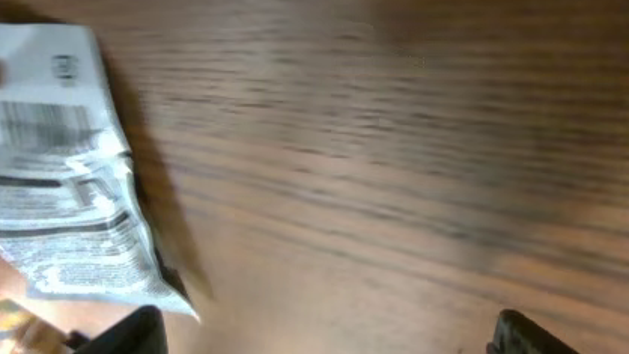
(1) Depth ordering question: the spot at 473,9 in front of the spot at 500,342 relative to the camera? Answer yes or no.
Solution: yes
(2) Is the camera closer to the spot at 196,286 than to the spot at 542,320? Answer yes or no.
Solution: no
(3) What's the range from the camera to the spot at 360,255? A rough figure will do.
Solution: 0.13 m.
(4) What is the distance between the camera and the spot at 261,279? A rough figure will do.
Solution: Depth: 0.18 m.
(5) Distance of the spot at 360,255 relative to the spot at 473,9? A rough figure will do.
Solution: Best guess: 0.08 m.
(6) Compute the depth of the spot at 501,35 in camera coordinates. A rough figure will do.
Solution: The spot at 501,35 sits about 0.07 m away.
(7) How far off is the spot at 500,342 from the spot at 261,279? A rough figure will do.
Solution: That's roughly 0.10 m.
(8) Tell me the distance between the spot at 196,286 and the spot at 501,35. A rough figure will do.
Solution: I'd say 0.19 m.
